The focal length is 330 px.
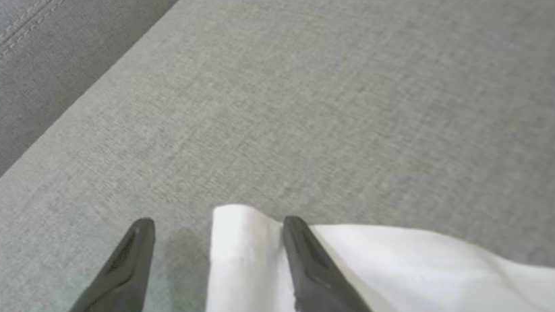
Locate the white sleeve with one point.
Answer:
[392, 301]

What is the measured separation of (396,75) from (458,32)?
0.099 feet

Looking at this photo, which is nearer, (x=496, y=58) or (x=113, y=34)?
(x=496, y=58)

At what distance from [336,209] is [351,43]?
0.228 ft

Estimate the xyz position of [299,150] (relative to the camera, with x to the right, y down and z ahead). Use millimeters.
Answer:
(8, -2, 122)

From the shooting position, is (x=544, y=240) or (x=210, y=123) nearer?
(x=544, y=240)

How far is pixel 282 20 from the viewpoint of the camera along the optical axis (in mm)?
153

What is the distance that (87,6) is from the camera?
24.5cm

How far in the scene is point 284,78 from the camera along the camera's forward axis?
0.14 metres

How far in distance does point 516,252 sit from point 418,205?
29 mm

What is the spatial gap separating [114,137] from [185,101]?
0.04 meters

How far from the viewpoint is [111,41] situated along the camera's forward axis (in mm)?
267

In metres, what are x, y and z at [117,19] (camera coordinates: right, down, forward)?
(-0.130, -0.112, 0.266)

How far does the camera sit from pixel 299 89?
0.13 meters

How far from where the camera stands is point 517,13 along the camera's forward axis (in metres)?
0.14

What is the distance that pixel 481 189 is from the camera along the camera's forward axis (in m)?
0.11

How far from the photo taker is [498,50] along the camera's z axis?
13.5cm
